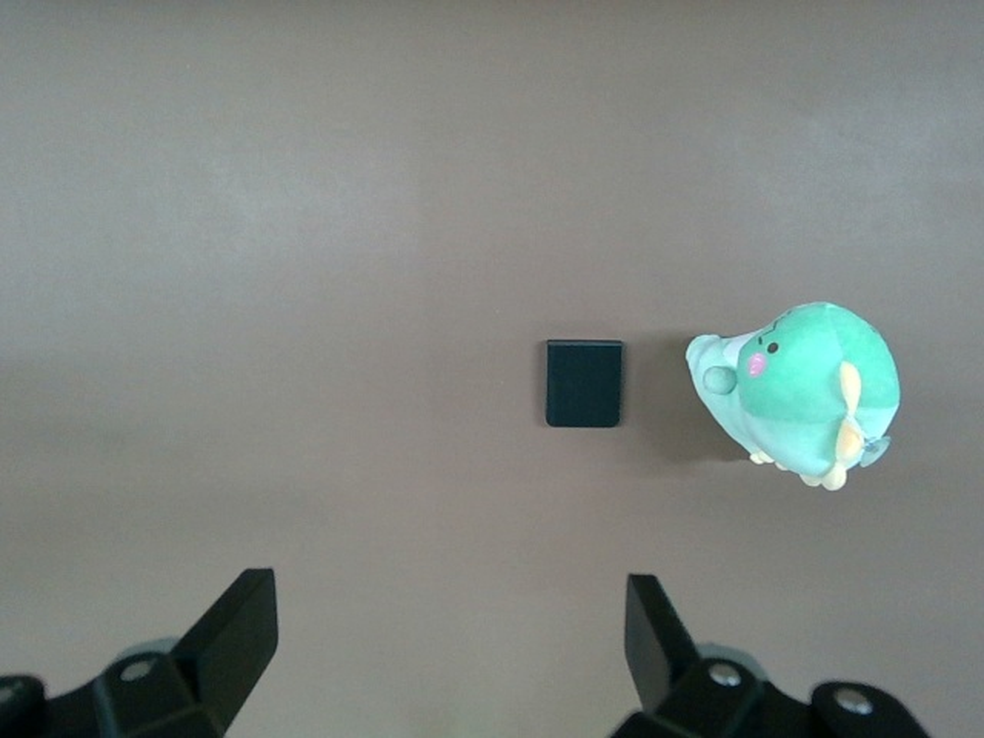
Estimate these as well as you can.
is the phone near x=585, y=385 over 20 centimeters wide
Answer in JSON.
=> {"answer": false}
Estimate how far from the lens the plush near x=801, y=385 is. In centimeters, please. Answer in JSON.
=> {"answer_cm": 40.0}
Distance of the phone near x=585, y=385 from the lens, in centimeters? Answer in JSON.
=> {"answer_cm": 57.3}
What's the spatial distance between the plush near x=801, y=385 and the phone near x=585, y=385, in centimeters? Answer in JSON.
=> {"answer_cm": 21.1}
